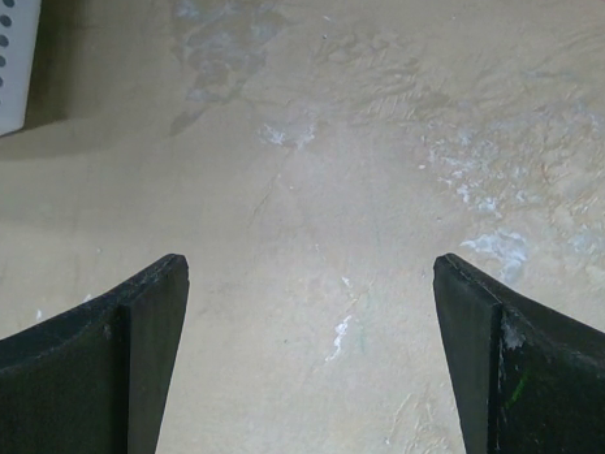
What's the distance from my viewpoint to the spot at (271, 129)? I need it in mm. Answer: Around 334 mm.
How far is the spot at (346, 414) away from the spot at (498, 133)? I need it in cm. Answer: About 17.6 cm.
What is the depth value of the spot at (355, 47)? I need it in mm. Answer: It's roughly 314 mm from the lens.
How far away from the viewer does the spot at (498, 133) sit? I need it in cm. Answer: Maybe 27.0 cm.
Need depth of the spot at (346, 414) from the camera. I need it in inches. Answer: Somewhere near 11.4 in.
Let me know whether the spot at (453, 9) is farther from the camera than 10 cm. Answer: Yep
